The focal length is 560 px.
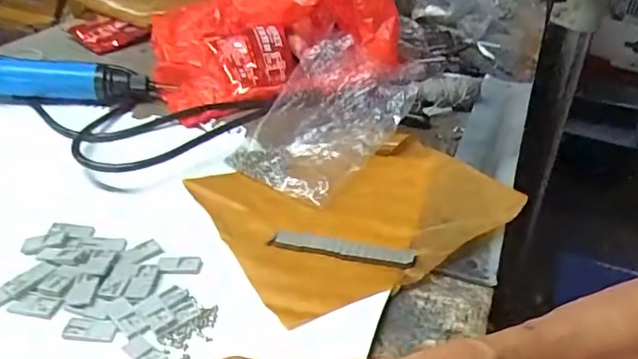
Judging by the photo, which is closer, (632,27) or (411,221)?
(411,221)

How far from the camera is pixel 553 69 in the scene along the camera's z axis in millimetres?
750

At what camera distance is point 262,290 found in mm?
342

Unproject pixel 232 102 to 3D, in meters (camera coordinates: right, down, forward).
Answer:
(-0.086, -0.077, 0.568)

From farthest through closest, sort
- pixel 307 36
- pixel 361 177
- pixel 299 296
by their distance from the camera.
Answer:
pixel 307 36, pixel 361 177, pixel 299 296

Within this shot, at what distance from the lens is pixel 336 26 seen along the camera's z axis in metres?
0.622

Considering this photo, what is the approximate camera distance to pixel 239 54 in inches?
23.50

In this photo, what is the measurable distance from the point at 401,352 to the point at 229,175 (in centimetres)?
22.1

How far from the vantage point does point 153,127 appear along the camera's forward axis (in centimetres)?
53.3

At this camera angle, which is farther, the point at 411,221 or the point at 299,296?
the point at 411,221

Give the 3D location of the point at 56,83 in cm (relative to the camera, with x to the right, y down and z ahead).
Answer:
(-26.3, -9.6, 58.4)

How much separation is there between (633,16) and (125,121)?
7.359ft

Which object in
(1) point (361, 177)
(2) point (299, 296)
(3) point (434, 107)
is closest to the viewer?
(2) point (299, 296)

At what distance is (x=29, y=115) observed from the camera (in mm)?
603

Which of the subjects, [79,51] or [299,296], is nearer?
[299,296]

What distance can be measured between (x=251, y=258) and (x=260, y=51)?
0.293m

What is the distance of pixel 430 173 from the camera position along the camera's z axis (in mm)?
444

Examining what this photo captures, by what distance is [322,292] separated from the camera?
0.339 metres

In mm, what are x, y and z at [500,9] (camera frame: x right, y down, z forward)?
(264, -248, 802)

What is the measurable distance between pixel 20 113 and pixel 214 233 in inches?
12.95

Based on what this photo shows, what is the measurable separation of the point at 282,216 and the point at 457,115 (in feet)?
0.783

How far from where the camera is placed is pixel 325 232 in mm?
394

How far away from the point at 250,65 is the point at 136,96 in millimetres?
120
